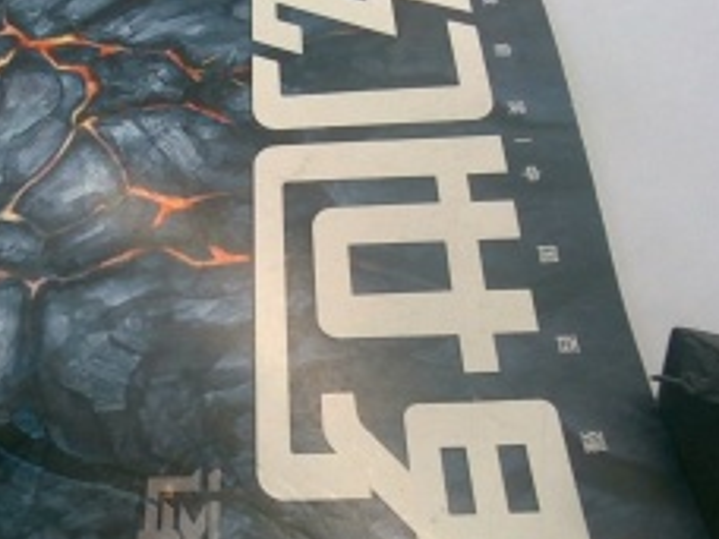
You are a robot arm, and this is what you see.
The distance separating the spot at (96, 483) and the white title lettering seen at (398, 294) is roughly 46 mm.
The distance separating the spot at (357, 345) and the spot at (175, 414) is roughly 25 mm.
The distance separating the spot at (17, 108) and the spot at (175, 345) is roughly 52 mm.
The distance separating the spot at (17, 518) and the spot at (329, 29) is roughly 91 mm.
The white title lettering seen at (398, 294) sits 94 mm from the camera.
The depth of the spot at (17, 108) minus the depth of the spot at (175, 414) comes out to 23 mm.
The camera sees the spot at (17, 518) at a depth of 76 mm.
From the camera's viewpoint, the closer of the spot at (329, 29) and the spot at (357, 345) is the spot at (357, 345).
